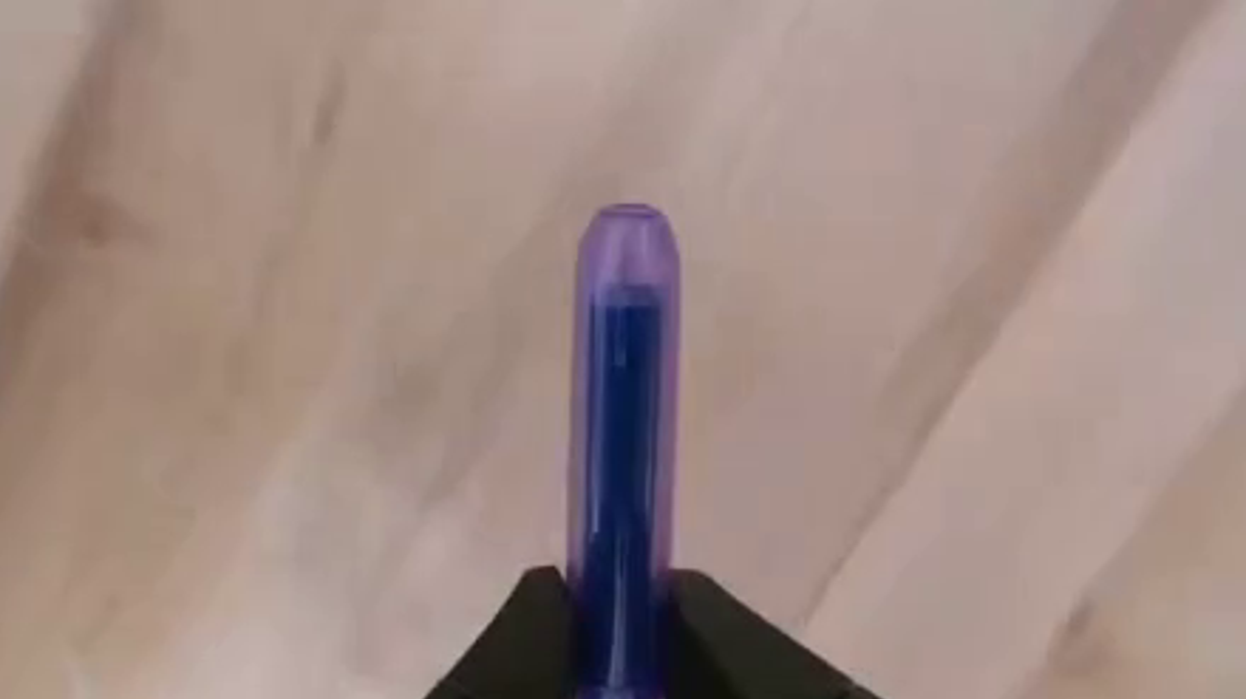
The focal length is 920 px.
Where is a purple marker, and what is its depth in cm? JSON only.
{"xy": [624, 377], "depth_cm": 9.1}
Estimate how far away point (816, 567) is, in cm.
16.2
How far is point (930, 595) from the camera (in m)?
0.166
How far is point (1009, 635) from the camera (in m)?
0.171
